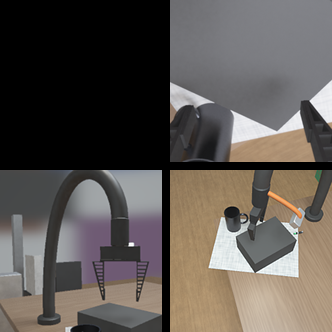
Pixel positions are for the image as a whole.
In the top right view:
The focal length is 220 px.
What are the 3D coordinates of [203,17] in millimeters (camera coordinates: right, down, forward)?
(-39, -52, 182)

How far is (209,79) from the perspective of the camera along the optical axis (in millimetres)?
218

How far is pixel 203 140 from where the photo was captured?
11.60 inches

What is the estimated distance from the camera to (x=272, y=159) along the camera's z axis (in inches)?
63.01

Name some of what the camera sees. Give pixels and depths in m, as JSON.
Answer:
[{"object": "box", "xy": [244, 49], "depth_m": 0.198}, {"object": "mug", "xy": [210, 134], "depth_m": 0.303}]

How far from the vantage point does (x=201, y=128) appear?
31.2 cm

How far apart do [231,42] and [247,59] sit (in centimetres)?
2.2

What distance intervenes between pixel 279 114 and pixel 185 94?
6.59 inches

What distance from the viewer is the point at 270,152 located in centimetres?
155.4

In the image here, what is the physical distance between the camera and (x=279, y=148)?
1.521m

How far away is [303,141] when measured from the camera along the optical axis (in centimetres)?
147.5

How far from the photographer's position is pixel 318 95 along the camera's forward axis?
0.341m

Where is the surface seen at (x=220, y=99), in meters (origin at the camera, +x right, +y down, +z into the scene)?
(-0.032, 0.020, 0.234)
